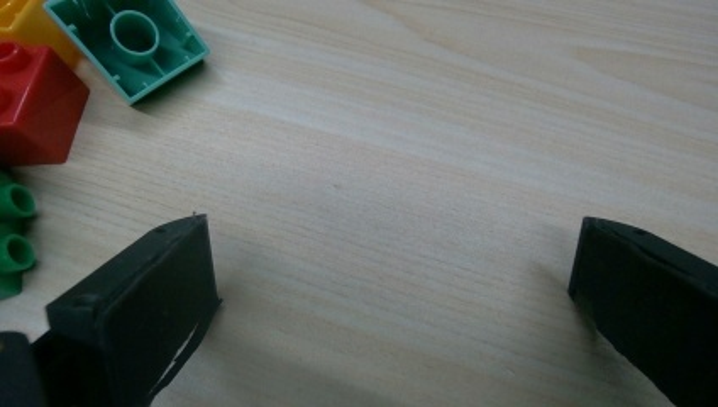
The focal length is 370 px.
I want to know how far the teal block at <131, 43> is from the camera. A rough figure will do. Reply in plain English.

From the viewpoint of this photo, the teal block at <131, 43> is 121mm away.

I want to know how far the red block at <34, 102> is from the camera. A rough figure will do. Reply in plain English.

From the viewpoint of this photo, the red block at <34, 102> is 106mm away.

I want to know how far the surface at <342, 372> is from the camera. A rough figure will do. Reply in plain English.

From the viewpoint of this photo, the surface at <342, 372> is 88mm away.

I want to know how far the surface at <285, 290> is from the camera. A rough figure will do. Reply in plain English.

From the viewpoint of this photo, the surface at <285, 290> is 97mm away.

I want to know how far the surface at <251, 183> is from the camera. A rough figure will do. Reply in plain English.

From the viewpoint of this photo, the surface at <251, 183> is 112mm away.

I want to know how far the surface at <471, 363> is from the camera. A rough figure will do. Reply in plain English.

From the viewpoint of this photo, the surface at <471, 363> is 89mm away.

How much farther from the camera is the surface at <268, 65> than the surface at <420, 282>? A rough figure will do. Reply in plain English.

From the viewpoint, the surface at <268, 65> is farther than the surface at <420, 282> by approximately 37mm.

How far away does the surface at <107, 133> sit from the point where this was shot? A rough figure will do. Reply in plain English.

In this image, the depth of the surface at <107, 133> is roughly 121mm.

